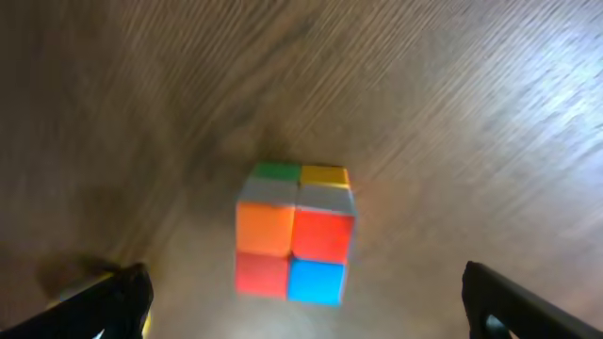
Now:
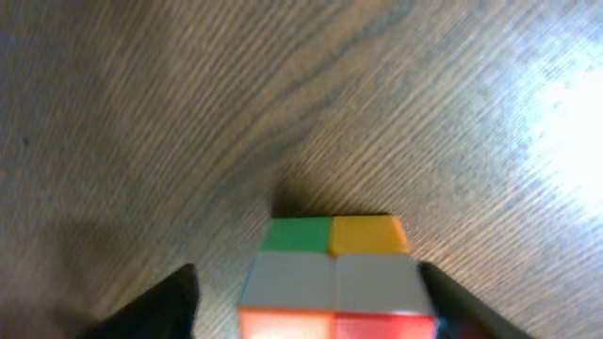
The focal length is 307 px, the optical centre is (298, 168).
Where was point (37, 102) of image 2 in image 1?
[61, 99]
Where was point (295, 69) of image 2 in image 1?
[241, 67]
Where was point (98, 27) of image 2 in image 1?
[103, 44]
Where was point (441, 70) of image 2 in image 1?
[337, 62]
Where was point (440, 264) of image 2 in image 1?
[356, 198]
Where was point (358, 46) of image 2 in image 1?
[281, 49]
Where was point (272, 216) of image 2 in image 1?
[236, 171]
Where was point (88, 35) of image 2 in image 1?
[96, 50]
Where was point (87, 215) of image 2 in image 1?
[103, 181]
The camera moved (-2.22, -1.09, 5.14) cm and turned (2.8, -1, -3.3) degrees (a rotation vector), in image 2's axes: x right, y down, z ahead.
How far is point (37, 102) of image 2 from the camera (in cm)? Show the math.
Match in image 1: (61, 99)
Lens distortion: small
Without the rotation = (61, 99) rotated by (-2.8, 1, 3.3) degrees = (76, 102)
Disparity in x = 76 - 37 = 39 px
Pixels from centre = 76 - 298 = -222 px
Depth = (focal length × move right - pixels from centre × move ahead) / disparity = (307 × (-2.22) - (-222) × 5.14) / 39 = (-681.54 - (-1141.08)) / 39 = 459.54 / 39 = 11.8 cm
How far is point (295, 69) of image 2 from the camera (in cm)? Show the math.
Match in image 1: (241, 67)
Lens distortion: small
Without the rotation = (241, 67) rotated by (-2.8, 1, 3.3) degrees = (253, 81)
Disparity in x = 253 - 295 = -42 px
Pixels from centre = 253 - 298 = -45 px
Depth = (focal length × move right - pixels from centre × move ahead) / disparity = (307 × (-2.22) - (-45) × 5.14) / (-42) = (-681.54 - (-231.3)) / (-42) = -450.24 / (-42) = 10.7 cm
